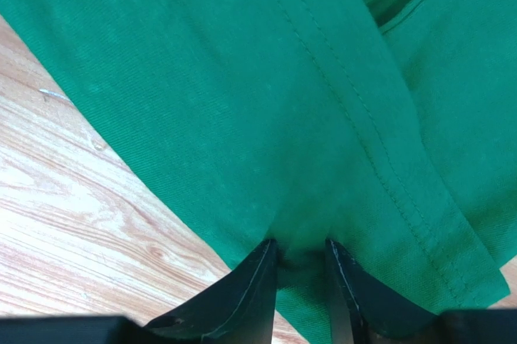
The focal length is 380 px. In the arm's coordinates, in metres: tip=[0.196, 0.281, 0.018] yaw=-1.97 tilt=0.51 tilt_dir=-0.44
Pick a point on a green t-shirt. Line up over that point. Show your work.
Green t-shirt: at (285, 111)
Going straight down, the gripper lands at: (302, 250)
Offset right in the picture: about -0.004 m
Offset up in the picture: about 0.054 m
Picture right, in the arm's axes = (cos(yaw), sin(yaw)) = (cos(-1.97), sin(-1.97)) = (-0.389, -0.921)
Picture up, in the arm's axes = (-sin(yaw), cos(yaw)) = (0.921, -0.389)
Move = offset right * picture right + offset up * picture up = -0.004 * (-0.389, -0.921) + 0.054 * (0.921, -0.389) = (0.051, -0.017) m
Target = tip + move = (0.196, 0.281) + (0.051, -0.017) = (0.247, 0.264) m
Length of the move = sqrt(0.051^2 + (-0.017)^2) = 0.054 m
Lined up before moving (within 0.02 m)? 0.054 >= 0.02, so no
